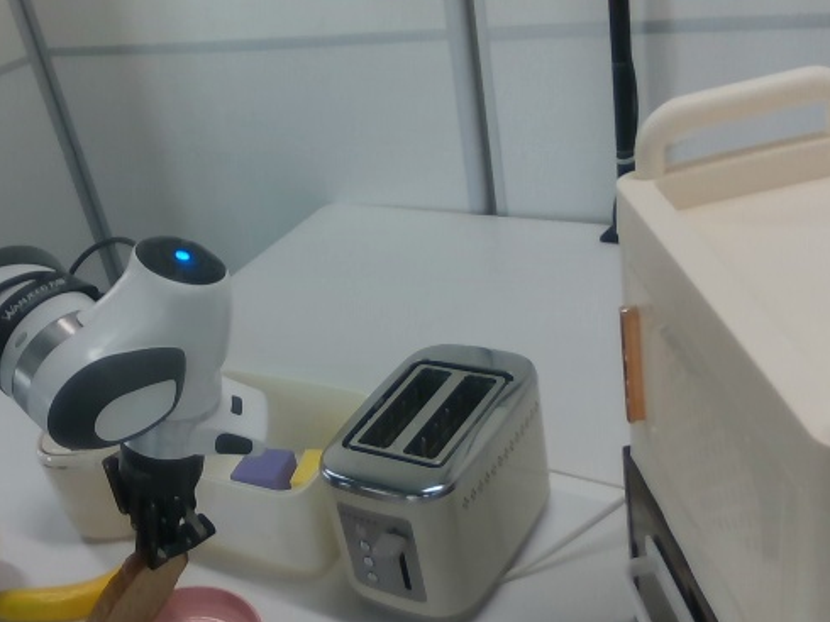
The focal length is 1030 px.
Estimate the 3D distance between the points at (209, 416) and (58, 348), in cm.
16.1
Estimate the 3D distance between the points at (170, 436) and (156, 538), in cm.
16.0
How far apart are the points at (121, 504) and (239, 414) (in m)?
0.19
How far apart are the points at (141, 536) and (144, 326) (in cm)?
30.9
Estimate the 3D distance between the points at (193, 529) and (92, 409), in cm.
22.9
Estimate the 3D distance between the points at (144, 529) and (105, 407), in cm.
28.3
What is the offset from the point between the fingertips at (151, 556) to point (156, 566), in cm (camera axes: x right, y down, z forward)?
0.7, 0.7, -1.5
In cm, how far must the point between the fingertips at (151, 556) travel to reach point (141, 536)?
3.4
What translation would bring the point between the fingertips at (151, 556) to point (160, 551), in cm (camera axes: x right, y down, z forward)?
1.3, -1.0, -3.3
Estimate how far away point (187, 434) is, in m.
0.84
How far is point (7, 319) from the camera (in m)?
0.74
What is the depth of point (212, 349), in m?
0.79
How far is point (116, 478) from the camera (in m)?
0.96
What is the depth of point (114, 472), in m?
0.96
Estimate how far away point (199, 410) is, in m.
0.83
